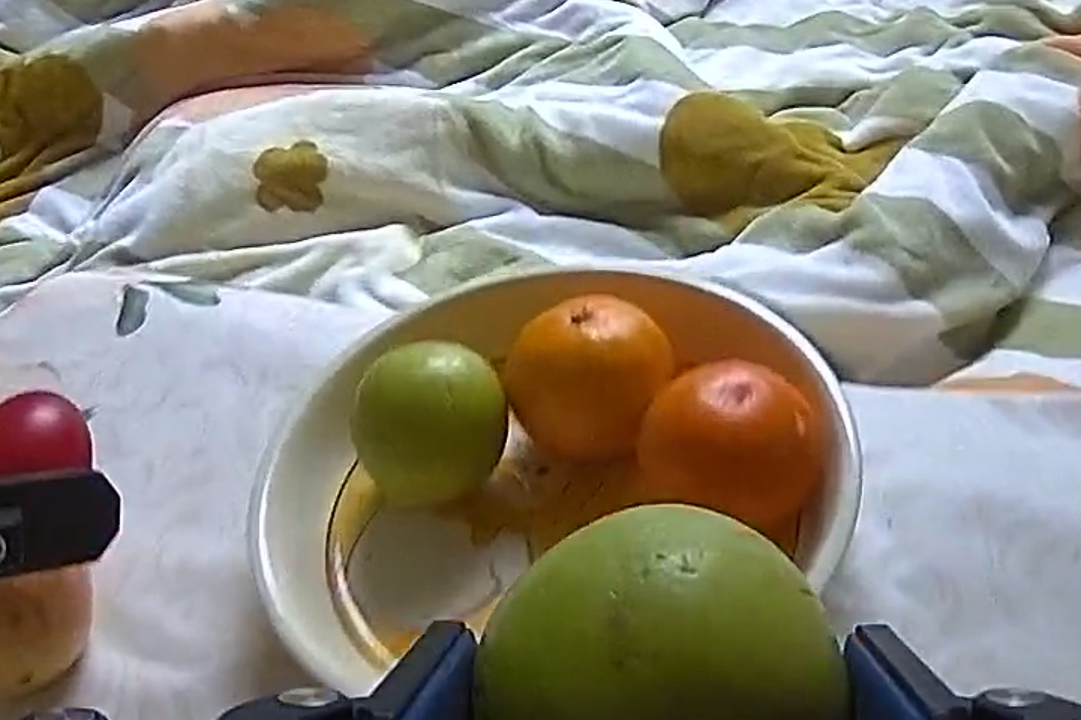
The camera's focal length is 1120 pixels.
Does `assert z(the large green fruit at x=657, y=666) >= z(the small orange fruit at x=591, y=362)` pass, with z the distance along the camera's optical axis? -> no
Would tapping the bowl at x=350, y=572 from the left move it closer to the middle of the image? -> yes
